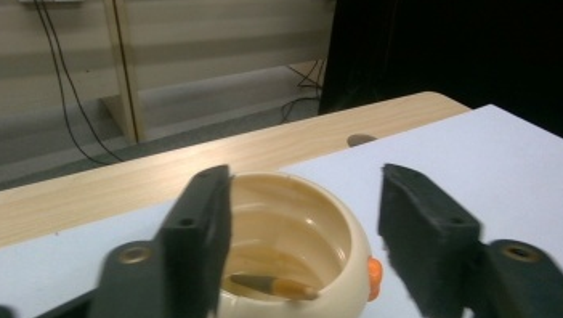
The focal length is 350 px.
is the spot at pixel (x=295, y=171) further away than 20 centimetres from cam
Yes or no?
Yes

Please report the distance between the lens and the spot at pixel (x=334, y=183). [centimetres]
Somewhere near 35 centimetres.

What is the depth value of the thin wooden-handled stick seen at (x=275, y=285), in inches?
Approximately 5 inches.

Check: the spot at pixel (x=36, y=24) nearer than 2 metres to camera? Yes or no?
Yes

